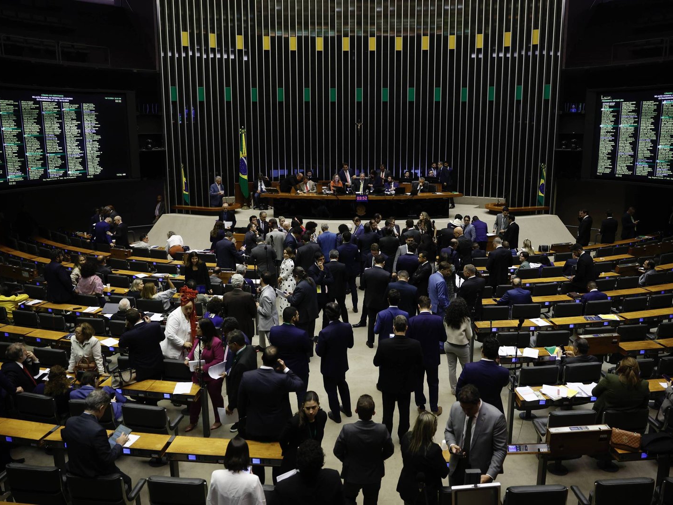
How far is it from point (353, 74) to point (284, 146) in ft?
10.9

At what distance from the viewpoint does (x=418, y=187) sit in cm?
1637

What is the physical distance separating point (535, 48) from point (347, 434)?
56.6 feet

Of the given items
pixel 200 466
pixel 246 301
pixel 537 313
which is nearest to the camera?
pixel 200 466

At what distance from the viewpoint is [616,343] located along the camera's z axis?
6.92 m

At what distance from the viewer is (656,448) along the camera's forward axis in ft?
15.9

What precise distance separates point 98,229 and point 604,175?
12.4m

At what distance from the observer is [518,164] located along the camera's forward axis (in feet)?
62.1

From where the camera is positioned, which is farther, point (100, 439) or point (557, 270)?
point (557, 270)

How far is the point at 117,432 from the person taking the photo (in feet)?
15.2

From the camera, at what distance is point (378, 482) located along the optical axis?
4333 mm

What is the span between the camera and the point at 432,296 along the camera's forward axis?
771 cm

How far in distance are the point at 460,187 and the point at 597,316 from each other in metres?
12.1

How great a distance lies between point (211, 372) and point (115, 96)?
12098 millimetres

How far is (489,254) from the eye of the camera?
9.79 m

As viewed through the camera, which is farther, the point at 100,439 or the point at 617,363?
the point at 617,363

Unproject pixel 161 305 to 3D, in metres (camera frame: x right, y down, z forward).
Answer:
(-2.46, 0.75, 8.28)

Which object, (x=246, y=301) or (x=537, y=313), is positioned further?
(x=537, y=313)

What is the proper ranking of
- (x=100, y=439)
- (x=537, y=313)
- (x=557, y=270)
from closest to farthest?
(x=100, y=439)
(x=537, y=313)
(x=557, y=270)

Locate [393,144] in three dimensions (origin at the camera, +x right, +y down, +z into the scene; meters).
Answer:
(1.94, -3.65, 19.76)

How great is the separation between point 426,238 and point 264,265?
9.35 ft

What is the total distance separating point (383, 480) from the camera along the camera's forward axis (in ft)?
17.7

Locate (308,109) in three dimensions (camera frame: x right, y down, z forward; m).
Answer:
(-0.93, -4.80, 19.59)
